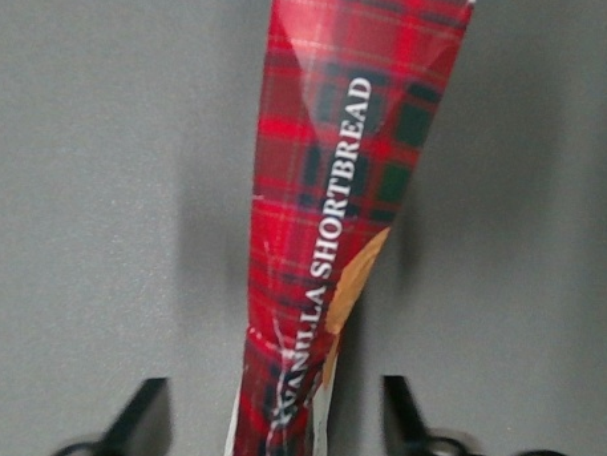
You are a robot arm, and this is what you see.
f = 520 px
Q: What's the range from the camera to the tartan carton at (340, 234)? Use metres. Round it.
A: 0.13 metres.
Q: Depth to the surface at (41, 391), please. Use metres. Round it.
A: 0.22 metres.
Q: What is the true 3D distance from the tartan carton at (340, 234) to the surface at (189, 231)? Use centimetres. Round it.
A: 9 centimetres.
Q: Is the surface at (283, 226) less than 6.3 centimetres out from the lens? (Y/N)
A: N.
